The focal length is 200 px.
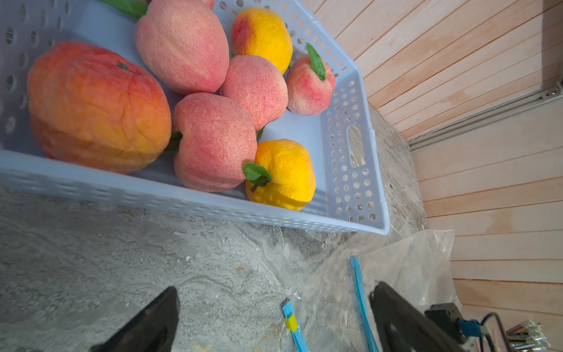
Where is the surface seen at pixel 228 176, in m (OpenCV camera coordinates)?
(-0.036, -0.002, 0.148)

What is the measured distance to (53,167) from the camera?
0.076m

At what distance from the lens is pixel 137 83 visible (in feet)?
0.354

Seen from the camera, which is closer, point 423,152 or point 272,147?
point 272,147

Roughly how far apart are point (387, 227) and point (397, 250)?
257mm

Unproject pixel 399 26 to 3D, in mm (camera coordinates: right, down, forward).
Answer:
(251, -293, 400)

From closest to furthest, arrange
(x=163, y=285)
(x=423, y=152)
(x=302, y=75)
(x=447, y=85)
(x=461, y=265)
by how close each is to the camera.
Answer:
(x=163, y=285) → (x=302, y=75) → (x=447, y=85) → (x=461, y=265) → (x=423, y=152)

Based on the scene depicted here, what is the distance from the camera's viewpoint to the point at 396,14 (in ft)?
1.247

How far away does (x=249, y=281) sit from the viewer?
0.195 meters

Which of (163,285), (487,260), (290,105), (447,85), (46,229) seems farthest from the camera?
(487,260)

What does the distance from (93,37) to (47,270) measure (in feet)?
0.537

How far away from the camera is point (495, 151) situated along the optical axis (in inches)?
23.27

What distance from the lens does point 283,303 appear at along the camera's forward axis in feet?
0.707

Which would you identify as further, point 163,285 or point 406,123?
point 406,123

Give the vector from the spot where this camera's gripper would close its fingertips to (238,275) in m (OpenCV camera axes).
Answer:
(-0.036, 0.036, 0.095)

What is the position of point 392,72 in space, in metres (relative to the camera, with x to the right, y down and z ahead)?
(0.291, -0.254, 0.493)

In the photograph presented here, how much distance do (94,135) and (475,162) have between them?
0.887 m

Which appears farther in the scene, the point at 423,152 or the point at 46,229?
the point at 423,152

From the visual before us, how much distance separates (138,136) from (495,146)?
88.3 centimetres

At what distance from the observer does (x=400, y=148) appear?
2.164 feet

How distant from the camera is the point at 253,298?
19.4cm

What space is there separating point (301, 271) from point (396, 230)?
33.6cm

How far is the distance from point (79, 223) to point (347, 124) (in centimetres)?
32.8

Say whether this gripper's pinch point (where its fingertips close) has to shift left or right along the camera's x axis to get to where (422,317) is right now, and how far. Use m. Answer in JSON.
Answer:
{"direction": "right", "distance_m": 0.051}

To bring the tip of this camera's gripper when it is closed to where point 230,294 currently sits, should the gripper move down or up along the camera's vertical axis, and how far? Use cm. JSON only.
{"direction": "down", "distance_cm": 4.8}

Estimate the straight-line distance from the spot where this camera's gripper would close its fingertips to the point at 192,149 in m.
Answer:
0.099

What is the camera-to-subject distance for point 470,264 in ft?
1.939
